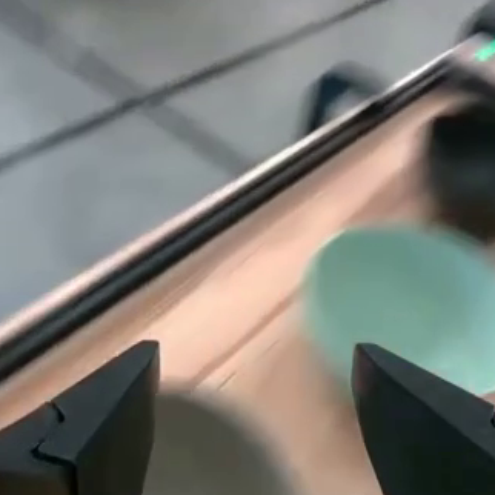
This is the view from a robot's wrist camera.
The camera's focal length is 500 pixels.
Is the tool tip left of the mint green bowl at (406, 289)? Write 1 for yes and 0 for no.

1

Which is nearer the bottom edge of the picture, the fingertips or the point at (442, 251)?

The fingertips.

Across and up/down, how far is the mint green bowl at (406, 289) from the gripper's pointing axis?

5.5 inches to the right, 3.4 inches down.

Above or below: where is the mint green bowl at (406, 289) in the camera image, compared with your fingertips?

Above.

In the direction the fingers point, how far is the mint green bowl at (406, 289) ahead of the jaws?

Around 10.9 inches.

